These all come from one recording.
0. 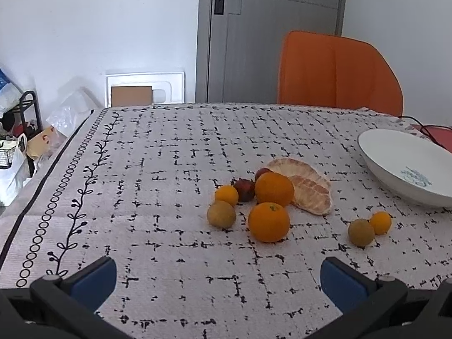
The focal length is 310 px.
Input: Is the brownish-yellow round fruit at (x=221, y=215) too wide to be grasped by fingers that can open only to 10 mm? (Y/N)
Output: Y.
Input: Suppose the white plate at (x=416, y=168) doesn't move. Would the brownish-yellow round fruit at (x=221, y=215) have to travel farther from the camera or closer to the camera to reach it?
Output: Farther.
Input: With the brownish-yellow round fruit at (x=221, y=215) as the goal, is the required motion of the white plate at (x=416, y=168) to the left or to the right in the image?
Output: Left.
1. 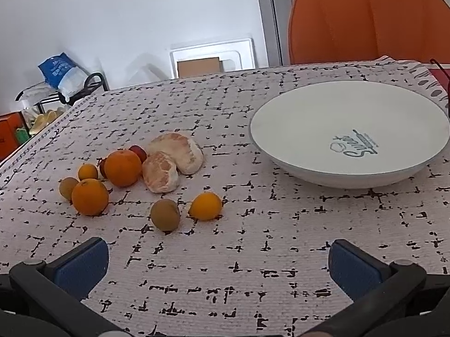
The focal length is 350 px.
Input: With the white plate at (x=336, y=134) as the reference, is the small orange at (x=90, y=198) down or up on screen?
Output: Down.
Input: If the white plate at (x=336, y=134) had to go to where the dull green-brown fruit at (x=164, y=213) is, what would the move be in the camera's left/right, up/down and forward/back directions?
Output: Left 176 mm, down 73 mm, back 80 mm.
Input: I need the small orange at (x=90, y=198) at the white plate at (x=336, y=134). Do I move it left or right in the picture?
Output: Right.
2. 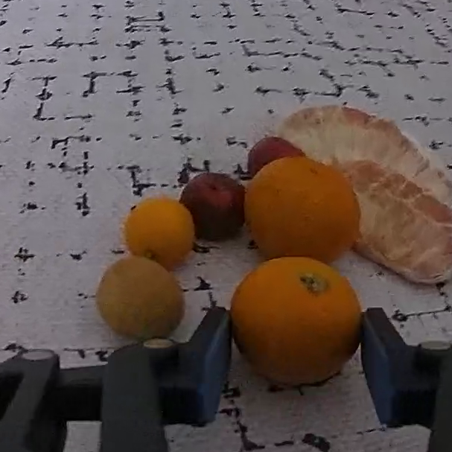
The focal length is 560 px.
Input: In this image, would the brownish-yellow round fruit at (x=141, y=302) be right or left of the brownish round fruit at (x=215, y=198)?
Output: Left.
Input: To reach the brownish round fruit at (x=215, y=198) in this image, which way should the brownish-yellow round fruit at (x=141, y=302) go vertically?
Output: Up.
